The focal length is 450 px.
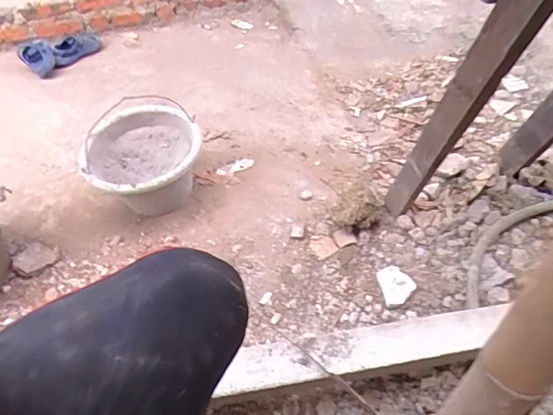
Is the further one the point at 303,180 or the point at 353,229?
the point at 303,180

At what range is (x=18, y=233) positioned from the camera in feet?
3.429

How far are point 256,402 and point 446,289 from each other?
41.0 cm

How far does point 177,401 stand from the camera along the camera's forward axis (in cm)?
35.6

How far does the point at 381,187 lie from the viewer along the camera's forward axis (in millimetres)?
1104

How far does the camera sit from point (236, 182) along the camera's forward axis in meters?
1.106

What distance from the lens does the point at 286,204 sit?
104.6 centimetres

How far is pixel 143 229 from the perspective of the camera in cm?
102.8

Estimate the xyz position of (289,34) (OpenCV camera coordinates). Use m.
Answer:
(0.043, -0.578, 1.495)

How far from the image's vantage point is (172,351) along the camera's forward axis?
1.152ft

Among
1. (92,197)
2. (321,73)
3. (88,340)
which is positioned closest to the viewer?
(88,340)

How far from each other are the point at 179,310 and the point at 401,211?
2.481 ft

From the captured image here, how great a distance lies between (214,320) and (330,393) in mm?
494

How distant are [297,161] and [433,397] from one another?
64.0 cm

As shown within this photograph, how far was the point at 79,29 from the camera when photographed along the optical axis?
151.5cm

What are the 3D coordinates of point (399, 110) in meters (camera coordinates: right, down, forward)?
(0.348, -0.273, 1.259)

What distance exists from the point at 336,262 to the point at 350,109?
0.538 meters

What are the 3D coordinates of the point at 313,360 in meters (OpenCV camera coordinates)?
(0.055, 0.231, 0.676)

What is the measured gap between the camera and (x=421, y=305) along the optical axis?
2.809 feet

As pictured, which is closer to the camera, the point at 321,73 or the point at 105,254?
the point at 105,254

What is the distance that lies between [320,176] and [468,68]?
526 mm

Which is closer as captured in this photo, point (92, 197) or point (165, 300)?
point (165, 300)

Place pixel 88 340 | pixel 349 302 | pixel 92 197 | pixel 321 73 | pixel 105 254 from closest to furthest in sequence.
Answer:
pixel 88 340
pixel 349 302
pixel 105 254
pixel 92 197
pixel 321 73
